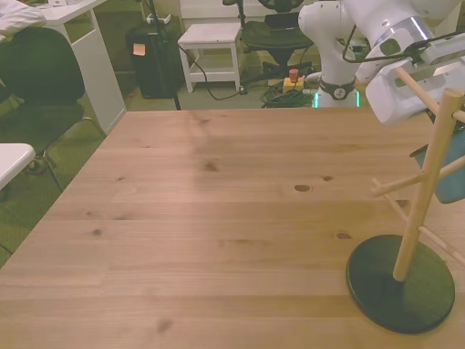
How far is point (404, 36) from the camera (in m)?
0.508
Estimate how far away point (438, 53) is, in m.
0.539
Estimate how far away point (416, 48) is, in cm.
51.2
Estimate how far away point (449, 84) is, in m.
0.517
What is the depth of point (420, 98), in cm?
49.3
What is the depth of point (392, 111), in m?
0.475
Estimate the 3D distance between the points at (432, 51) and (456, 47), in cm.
5.7
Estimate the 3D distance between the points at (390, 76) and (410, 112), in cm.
6.3
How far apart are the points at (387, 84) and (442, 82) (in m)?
0.092
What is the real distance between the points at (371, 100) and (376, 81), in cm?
2.8
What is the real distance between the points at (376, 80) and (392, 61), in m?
0.038
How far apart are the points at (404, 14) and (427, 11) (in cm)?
6.7
